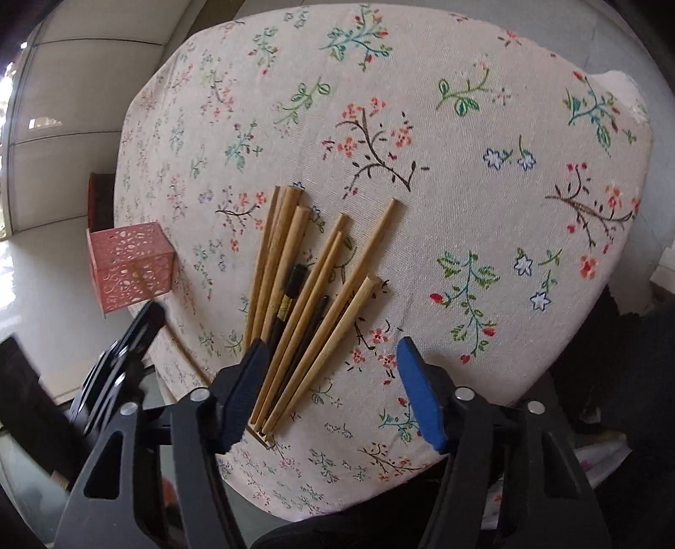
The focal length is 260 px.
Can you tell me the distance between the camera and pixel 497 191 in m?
0.091

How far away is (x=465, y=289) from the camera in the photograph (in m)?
0.109

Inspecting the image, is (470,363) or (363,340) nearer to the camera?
(470,363)

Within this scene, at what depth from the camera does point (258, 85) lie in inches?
5.70

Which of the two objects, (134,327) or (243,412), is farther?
(134,327)

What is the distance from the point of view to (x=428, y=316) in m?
0.122

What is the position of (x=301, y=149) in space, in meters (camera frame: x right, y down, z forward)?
(-0.019, -0.076, 0.140)

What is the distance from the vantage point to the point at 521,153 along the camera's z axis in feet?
0.262

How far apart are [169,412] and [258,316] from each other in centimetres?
12.1

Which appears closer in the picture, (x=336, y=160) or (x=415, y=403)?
(x=415, y=403)

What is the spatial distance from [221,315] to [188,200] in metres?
0.118

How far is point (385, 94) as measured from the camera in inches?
4.12

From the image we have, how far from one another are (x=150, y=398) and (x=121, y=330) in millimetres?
305

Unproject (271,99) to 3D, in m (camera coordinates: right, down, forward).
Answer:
(-0.041, -0.121, 0.142)

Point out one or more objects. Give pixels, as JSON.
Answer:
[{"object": "dark red-rimmed box", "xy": [99, 199]}]

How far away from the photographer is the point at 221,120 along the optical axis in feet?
0.568

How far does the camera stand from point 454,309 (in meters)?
0.114

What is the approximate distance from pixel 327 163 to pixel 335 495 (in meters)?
0.309
